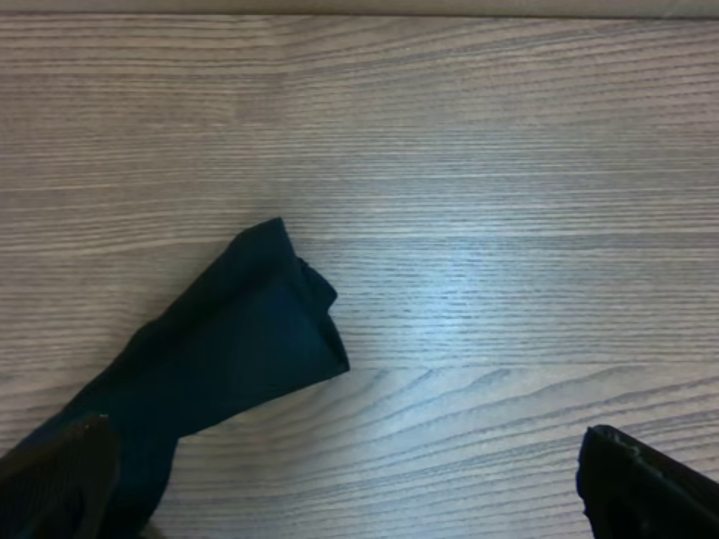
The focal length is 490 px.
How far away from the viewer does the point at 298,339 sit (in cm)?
28.6

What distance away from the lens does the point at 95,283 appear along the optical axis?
12.71 inches

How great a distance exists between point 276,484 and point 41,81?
0.322m

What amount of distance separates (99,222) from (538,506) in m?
0.354

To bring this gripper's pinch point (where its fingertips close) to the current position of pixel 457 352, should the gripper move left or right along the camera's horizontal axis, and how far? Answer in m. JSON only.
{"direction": "right", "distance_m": 0.069}

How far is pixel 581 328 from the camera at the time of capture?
339 mm

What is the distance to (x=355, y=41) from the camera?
350mm

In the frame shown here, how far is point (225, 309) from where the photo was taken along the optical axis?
278mm

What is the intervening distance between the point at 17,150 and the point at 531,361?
0.383m

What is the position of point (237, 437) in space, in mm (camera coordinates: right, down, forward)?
(-81, 111, 319)

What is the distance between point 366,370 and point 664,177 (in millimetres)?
256

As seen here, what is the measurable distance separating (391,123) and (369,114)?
0.017 metres

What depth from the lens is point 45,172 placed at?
0.329 metres

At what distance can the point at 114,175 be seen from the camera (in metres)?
0.331

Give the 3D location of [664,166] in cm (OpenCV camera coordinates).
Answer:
(22.1, -7.4, 35.4)

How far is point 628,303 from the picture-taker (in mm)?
343

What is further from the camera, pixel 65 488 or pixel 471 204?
pixel 471 204

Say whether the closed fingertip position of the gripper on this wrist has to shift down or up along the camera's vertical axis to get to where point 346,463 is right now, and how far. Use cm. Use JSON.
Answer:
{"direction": "down", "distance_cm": 9.5}

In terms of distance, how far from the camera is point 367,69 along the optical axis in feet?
1.145

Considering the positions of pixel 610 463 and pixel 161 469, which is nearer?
pixel 610 463

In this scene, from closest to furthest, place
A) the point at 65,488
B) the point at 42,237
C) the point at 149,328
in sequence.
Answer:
the point at 65,488, the point at 149,328, the point at 42,237

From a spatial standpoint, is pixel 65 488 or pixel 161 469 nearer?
pixel 65 488

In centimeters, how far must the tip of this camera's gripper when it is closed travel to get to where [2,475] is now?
5.6

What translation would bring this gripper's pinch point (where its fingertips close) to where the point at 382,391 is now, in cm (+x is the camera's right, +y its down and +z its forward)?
(1.8, 4.8, 23.2)

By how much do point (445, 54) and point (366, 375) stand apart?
23.6 centimetres

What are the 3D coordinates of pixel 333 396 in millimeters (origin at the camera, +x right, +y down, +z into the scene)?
(-18, 85, 325)

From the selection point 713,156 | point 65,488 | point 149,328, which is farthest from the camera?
point 713,156
